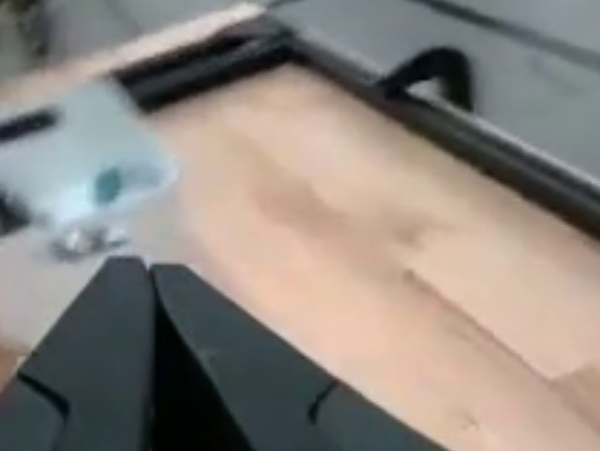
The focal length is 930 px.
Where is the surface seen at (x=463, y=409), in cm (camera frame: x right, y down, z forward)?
(7.4, 8.7, 48.7)

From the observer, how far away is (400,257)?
0.59 metres

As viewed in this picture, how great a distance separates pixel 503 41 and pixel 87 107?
2.42m

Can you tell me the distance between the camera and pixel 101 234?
0.54m

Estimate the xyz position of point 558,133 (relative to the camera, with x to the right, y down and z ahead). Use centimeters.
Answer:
(60.6, -23.1, 247.6)

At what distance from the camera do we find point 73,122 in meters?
0.69

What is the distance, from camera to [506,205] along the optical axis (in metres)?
0.63

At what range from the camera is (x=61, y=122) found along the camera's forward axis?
69.1cm

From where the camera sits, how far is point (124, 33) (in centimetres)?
338.1

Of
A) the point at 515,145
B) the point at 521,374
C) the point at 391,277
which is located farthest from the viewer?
the point at 515,145

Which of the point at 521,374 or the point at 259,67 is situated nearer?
the point at 521,374

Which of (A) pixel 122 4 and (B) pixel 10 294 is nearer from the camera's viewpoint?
(B) pixel 10 294

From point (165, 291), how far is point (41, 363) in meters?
0.02

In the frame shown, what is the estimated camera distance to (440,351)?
0.52 meters

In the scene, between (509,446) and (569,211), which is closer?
(509,446)

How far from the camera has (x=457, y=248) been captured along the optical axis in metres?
0.60

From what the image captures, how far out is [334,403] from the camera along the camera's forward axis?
0.242 feet

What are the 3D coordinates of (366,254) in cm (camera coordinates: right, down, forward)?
(3.7, 1.7, 60.0)

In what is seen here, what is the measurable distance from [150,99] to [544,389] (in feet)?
1.47

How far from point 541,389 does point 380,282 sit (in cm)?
11.5

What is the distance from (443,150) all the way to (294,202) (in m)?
0.11

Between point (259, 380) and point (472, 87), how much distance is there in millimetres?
711

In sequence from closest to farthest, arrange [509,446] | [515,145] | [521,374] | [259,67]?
[509,446], [521,374], [515,145], [259,67]
